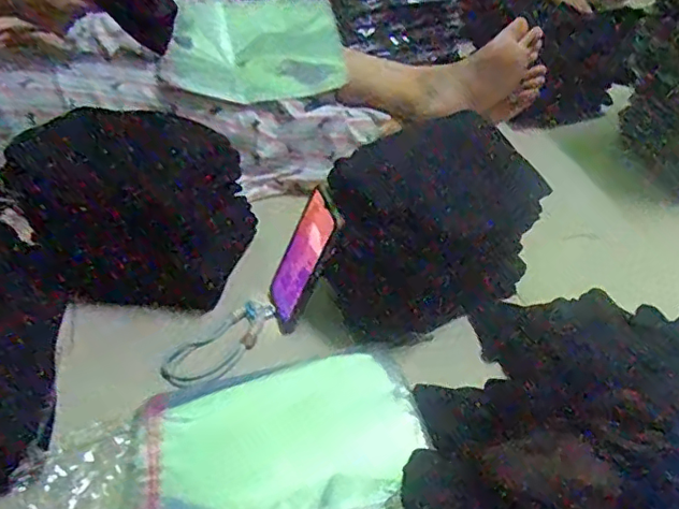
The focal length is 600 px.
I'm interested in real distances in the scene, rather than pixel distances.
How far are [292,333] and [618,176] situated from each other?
620 mm

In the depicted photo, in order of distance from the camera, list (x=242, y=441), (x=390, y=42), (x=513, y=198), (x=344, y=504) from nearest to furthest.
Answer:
1. (x=344, y=504)
2. (x=242, y=441)
3. (x=513, y=198)
4. (x=390, y=42)

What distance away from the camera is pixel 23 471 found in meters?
0.574

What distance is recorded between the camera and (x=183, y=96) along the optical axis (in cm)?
88.4

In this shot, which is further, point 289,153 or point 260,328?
point 289,153

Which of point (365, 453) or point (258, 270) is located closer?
point (365, 453)

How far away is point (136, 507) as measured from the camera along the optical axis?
55.0 centimetres

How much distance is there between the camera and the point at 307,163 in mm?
926

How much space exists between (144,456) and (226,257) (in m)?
0.311

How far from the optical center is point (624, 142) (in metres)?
0.953

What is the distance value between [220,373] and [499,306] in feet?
1.092

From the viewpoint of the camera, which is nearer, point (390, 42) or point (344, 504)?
point (344, 504)

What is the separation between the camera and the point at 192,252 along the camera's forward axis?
0.812m

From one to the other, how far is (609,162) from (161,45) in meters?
0.713

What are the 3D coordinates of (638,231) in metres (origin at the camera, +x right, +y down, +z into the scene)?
(0.508, -0.039, 0.973)

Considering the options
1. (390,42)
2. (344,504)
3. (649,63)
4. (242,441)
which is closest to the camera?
(344,504)

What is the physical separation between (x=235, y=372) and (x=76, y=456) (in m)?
0.173

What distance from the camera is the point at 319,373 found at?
65.3 cm

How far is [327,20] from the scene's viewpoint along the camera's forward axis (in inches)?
34.69

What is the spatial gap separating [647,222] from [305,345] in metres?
0.637

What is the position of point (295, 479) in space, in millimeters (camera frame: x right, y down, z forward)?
(-40, 212, 553)

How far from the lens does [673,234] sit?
0.950 metres

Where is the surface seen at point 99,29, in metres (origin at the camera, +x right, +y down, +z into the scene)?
(-0.336, -0.315, 0.929)
